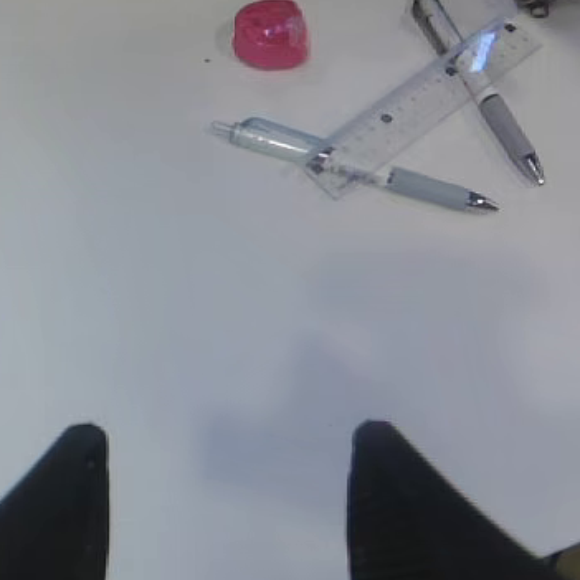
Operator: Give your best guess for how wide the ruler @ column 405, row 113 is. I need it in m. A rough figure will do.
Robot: 0.03 m
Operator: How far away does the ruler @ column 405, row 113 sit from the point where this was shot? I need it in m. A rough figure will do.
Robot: 0.43 m
